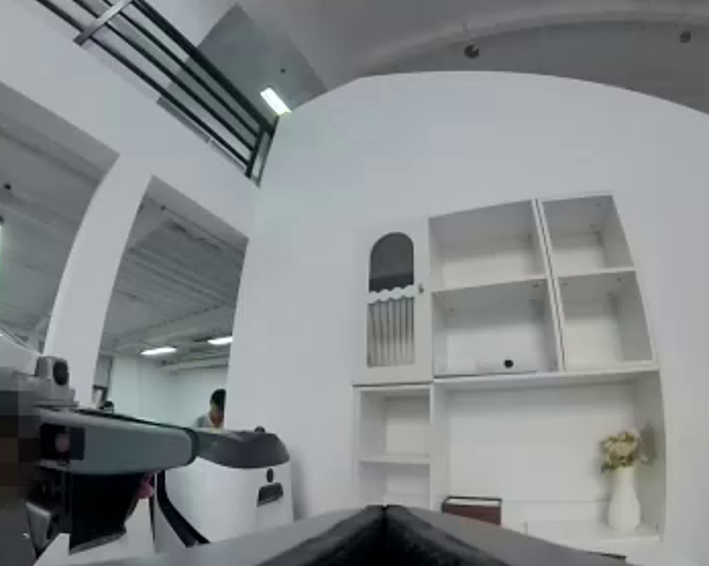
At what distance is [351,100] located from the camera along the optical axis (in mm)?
2321

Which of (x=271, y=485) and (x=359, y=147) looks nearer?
(x=271, y=485)

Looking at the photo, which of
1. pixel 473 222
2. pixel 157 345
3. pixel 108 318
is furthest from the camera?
pixel 157 345

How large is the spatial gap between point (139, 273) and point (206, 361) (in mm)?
2202

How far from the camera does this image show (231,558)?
56 millimetres

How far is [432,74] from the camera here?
2.029 meters

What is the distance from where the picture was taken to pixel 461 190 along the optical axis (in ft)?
4.743

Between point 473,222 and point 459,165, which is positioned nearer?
point 473,222

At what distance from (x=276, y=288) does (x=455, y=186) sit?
1.126 meters

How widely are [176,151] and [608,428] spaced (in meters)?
2.641

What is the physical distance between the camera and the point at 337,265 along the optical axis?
163.1cm

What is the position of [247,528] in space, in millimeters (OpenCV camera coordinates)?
(-396, 811, 820)

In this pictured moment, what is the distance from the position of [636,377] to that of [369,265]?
103.8 centimetres

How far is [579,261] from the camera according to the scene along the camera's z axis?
3.452ft

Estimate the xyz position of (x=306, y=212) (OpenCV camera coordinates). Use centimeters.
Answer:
(-29.8, -43.9, 195.5)

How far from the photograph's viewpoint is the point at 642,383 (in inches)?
27.27

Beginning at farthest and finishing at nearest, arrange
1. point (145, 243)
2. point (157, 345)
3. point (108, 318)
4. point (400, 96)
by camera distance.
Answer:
point (157, 345) → point (108, 318) → point (145, 243) → point (400, 96)

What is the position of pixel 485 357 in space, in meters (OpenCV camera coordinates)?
(0.503, 0.274, 1.082)

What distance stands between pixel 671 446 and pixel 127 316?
5.586 m

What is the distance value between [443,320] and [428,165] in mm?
899

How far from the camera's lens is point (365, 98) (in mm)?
2240

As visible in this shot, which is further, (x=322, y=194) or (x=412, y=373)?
(x=322, y=194)

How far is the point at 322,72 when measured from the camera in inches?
121.22
